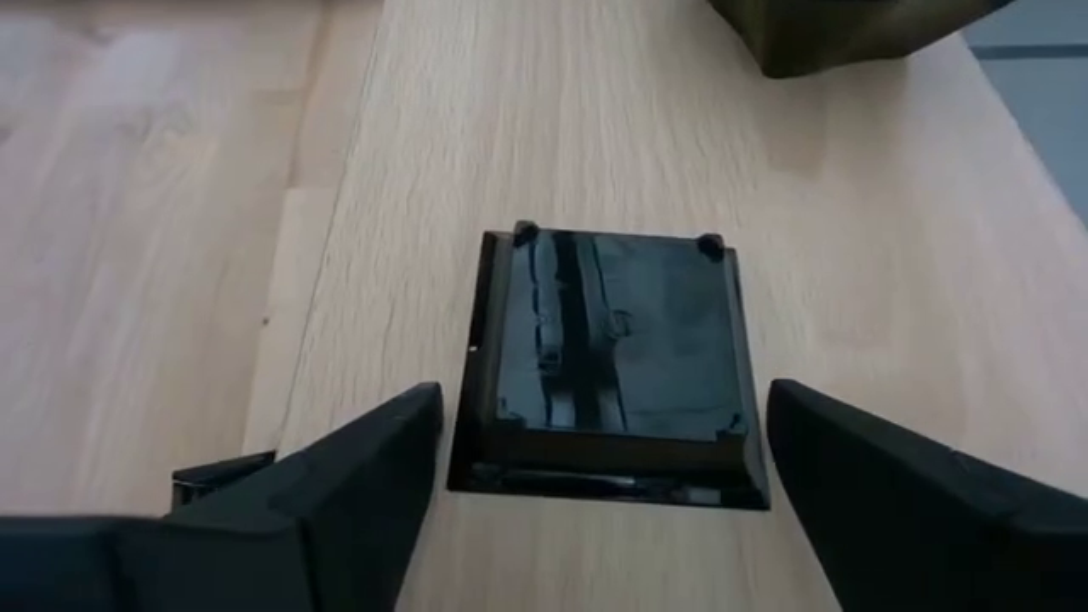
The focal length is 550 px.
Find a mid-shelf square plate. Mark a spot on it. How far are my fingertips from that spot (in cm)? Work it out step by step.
Where the fingertips would meet: at (599, 404), depth ≈ 10.9 cm
Mid-shelf square plate: at (614, 368), depth ≈ 10.3 cm
Ahead = object depth - fingertip depth = 10.3 - 10.9 = -0.6 cm
Right of the fingertips ≈ 0.2 cm
Down from the fingertips ≈ -0.8 cm
Straight-line distance = sqrt(ahead^2 + right^2 + down^2) = sqrt((-0.6)^2 + 0.2^2 + (-0.8)^2) = 1.0 cm
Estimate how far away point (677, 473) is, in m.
0.10
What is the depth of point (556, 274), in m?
0.11
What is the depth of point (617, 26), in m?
0.17
